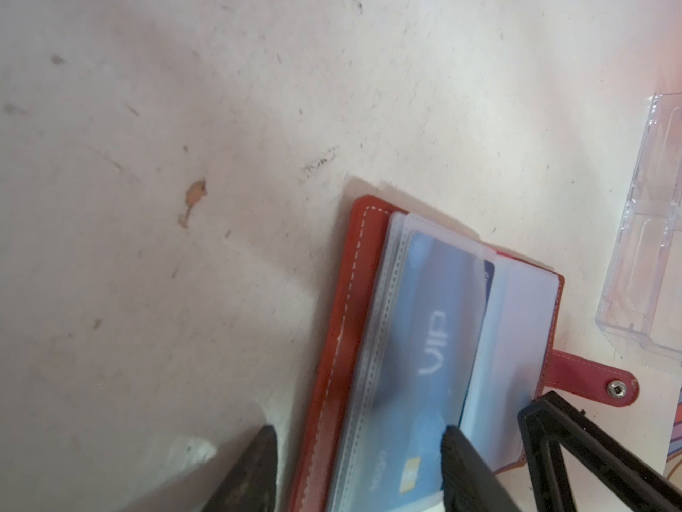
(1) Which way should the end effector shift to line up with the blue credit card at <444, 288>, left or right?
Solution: right
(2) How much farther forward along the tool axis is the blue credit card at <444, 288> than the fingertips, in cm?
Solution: 3.8 centimeters
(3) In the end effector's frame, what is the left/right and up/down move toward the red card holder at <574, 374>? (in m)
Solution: 0.121 meters to the right / 0.056 meters down
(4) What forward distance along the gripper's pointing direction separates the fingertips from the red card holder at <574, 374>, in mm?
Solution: 81 millimeters
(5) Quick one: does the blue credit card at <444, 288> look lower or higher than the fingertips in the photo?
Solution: higher
